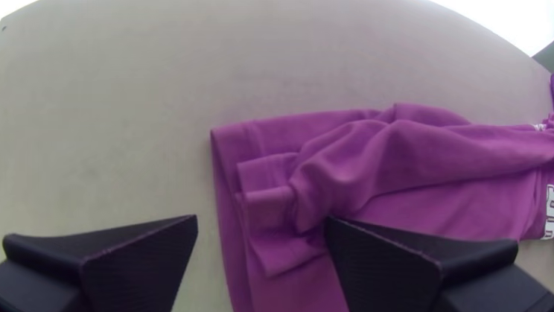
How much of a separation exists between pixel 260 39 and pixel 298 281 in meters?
0.15

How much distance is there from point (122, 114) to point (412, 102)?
0.21 meters

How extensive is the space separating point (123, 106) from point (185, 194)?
69 mm

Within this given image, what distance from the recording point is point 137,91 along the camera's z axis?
0.14m

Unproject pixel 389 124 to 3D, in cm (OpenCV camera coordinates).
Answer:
(5.8, -1.6, 12.4)

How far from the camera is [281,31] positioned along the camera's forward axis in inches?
6.83

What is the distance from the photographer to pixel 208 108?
0.15 m

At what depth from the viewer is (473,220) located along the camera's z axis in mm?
130

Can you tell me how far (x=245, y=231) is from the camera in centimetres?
11.3

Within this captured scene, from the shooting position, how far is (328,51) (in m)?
0.18

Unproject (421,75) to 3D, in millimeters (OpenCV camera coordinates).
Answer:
(129, -70, 194)

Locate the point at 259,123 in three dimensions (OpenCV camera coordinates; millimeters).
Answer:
(-9, -16, 125)

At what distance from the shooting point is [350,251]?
8.4 centimetres

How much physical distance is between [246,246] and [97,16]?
208mm

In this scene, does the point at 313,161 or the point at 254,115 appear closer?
the point at 313,161

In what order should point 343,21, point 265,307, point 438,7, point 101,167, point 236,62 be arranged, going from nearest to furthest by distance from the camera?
point 265,307
point 101,167
point 236,62
point 343,21
point 438,7

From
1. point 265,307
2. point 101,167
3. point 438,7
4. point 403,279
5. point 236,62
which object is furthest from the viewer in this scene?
point 438,7

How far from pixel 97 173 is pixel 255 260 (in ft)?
0.34

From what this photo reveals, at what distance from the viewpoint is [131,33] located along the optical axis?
15.0 cm

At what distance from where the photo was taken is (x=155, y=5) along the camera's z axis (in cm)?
16.0

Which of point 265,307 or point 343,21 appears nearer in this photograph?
point 265,307

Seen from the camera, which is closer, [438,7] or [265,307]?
[265,307]

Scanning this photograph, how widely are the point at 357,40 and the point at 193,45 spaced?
5.03 inches
